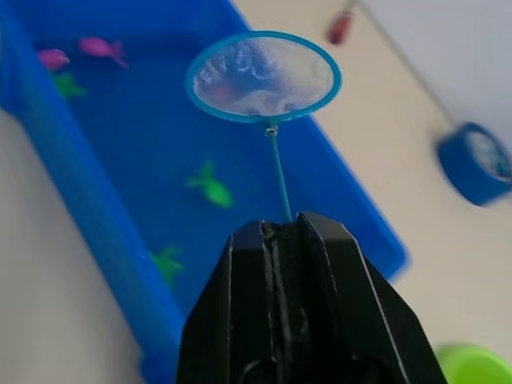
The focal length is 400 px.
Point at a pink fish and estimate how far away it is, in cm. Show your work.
Location: (92, 45)
Edge pixels: (81, 39), (124, 55)
Apparent span = sqrt((124 - 81)**2 + (55 - 39)**2) = 46 px
Actual span ~ 3.4 cm
Depth = focal length * actual span / apparent span = 400 * 3.4 / 46 = 29.6 cm
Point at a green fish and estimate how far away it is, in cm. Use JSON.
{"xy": [213, 188], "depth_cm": 29.9}
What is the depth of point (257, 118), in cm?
19.2
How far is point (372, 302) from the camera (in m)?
0.062
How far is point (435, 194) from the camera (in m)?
0.525
